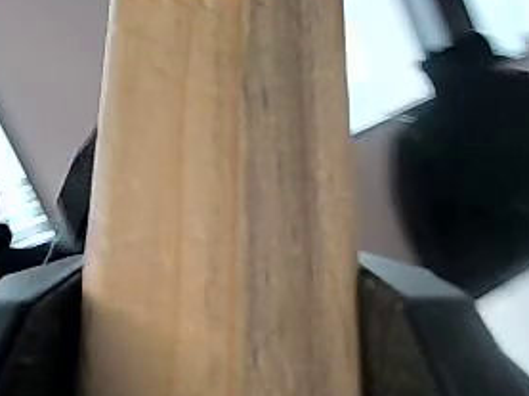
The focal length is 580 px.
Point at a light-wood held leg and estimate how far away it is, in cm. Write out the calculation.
Pixel: (222, 90)
Endpoints: (92, 204), (352, 204)
Size in pixels = 352 - 92 = 260 px
True size ≈ 3.9 cm
Distance from the camera = focal length * true size / size in pixels = 580 * 3.9 / 260 = 8.7 cm
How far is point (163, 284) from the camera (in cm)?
8.0
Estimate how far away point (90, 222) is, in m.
0.09
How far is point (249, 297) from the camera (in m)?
0.08
